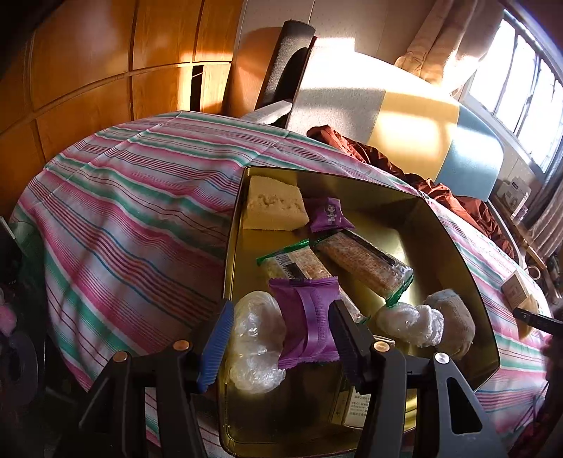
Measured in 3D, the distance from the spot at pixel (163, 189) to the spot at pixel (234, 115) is 118 cm.
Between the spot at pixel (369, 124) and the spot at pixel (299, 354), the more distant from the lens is the spot at pixel (369, 124).
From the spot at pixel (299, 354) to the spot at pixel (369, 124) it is 96 cm.
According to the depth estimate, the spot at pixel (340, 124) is 82 cm from the camera.
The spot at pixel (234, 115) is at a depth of 117 cm.
